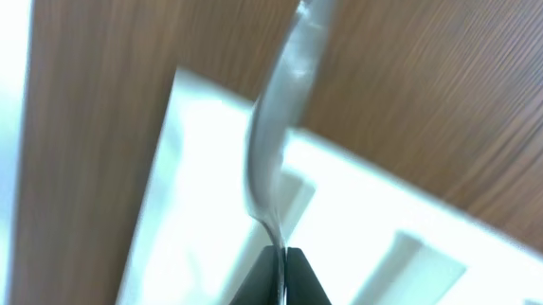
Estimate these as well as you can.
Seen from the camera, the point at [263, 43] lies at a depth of 22.9 centimetres.
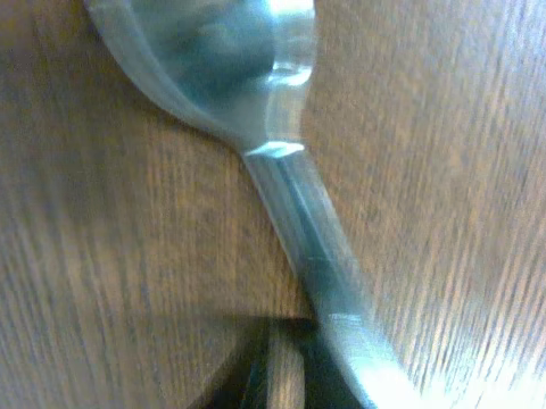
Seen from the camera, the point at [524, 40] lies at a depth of 6.6 centimetres.
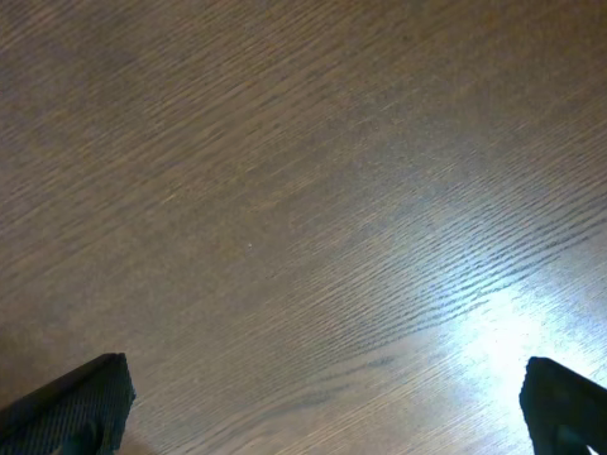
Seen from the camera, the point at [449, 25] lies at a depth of 23.1 centimetres.
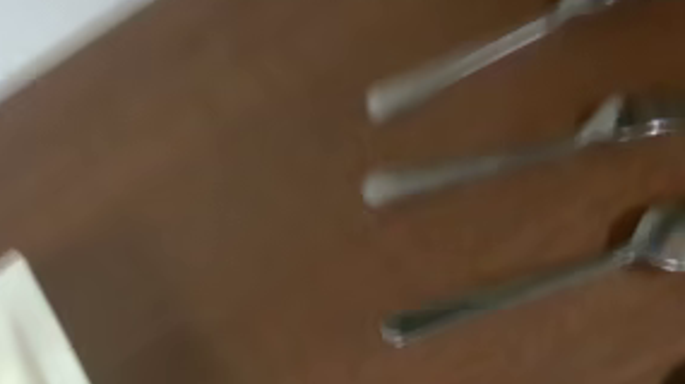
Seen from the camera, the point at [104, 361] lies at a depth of 40.4 centimetres.
